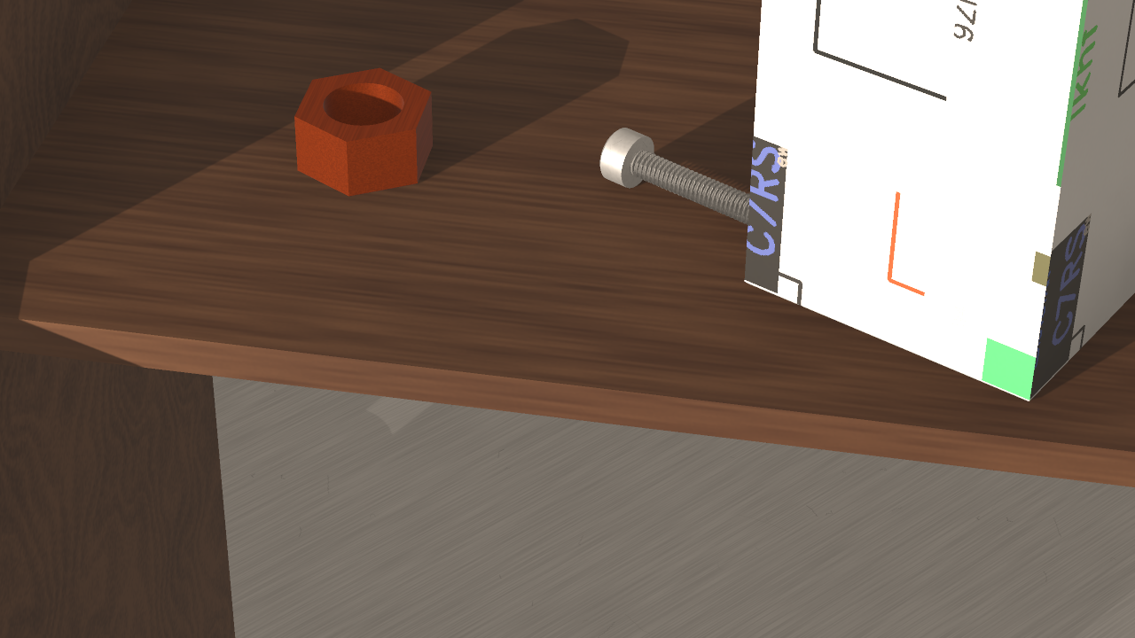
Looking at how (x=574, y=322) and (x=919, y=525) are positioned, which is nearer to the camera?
(x=574, y=322)

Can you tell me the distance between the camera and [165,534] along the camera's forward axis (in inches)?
27.09

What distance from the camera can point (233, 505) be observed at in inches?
34.89

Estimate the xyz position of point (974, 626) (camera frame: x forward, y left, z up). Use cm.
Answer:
(84.2, -13.0, -9.8)

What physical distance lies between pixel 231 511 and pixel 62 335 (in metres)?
0.378

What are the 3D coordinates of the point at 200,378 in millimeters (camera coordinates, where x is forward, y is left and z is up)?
(704, 98, -16)

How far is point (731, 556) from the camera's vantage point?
86.8 cm

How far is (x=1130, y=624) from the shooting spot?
84.4 cm

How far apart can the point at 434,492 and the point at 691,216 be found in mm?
367

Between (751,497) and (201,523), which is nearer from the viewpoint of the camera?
(201,523)

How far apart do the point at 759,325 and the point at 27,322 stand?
0.464 ft

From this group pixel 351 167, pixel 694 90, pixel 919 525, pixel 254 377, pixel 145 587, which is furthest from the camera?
pixel 919 525

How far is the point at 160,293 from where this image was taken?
51.7 cm

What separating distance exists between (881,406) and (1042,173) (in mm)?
56

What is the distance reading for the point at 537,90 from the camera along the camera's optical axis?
58.0cm

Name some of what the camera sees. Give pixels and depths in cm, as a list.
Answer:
- nut (363, 131): 54.0 cm

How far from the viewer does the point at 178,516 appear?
69.8 centimetres

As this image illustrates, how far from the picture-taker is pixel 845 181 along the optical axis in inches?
19.40
